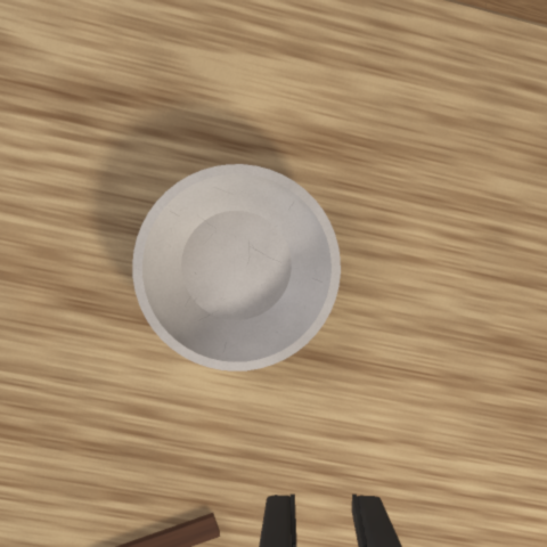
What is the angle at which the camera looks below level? 82°
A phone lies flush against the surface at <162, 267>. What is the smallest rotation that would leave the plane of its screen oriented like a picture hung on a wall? 45°
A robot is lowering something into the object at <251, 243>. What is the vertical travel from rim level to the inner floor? 1.7 cm
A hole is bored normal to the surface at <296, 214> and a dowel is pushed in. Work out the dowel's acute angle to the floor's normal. 49°
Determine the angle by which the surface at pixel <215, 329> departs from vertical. 48°
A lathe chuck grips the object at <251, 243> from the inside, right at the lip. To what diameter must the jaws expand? 7.6 cm
